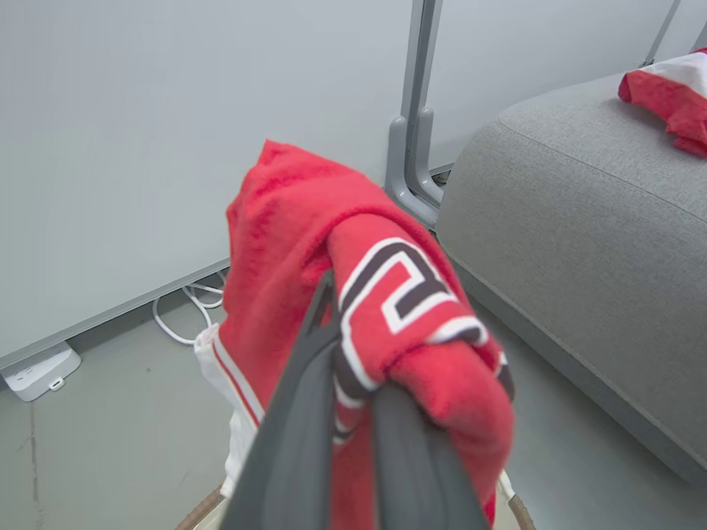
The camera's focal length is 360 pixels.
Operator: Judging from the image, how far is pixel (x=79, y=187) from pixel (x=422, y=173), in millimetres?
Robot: around 640 millimeters
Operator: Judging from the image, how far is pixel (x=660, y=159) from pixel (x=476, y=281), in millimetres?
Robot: around 286 millimeters
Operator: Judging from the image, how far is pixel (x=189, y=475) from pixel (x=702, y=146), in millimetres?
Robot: around 702 millimeters
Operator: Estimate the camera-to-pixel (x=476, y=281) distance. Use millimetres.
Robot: around 577 millimeters
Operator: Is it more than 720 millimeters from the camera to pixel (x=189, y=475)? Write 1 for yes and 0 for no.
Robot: 0
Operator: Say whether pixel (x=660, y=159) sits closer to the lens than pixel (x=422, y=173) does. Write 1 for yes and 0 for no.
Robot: 1
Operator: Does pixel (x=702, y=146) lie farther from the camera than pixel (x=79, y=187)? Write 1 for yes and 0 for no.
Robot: 0
